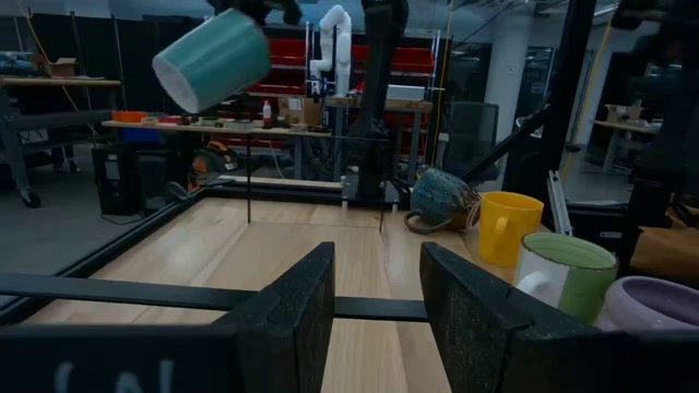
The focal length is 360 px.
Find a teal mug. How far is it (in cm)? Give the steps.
Pixel: (213, 60)
Edge pixels: (165, 89), (263, 33)
Size in the image = √((263 - 165)² + (89 - 33)²) = 113 px
Physical size ≈ 14.4 cm
Distance from the camera = focal length · physical size / size in the image = 360 · 14.4 / 113 = 45.9 cm
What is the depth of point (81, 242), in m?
2.61
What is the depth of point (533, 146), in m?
0.75
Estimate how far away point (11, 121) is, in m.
3.16
